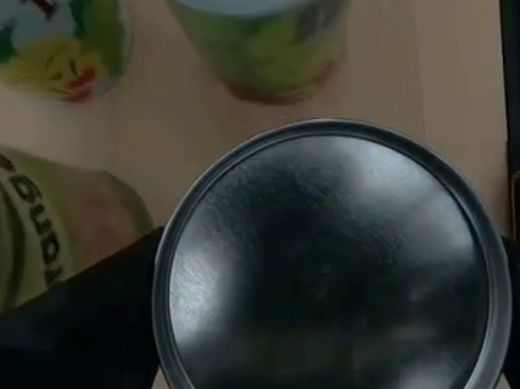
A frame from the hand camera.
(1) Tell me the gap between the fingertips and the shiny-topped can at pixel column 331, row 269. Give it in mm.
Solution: approximately 21 mm
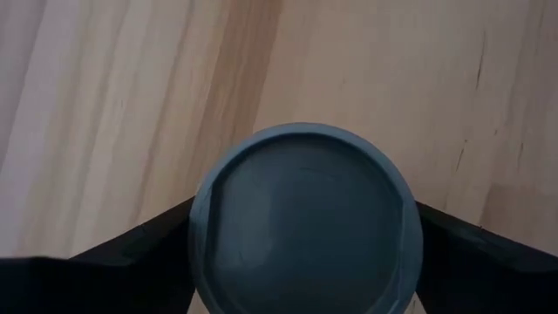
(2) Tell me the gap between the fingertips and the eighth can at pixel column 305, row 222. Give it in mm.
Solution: approximately 26 mm
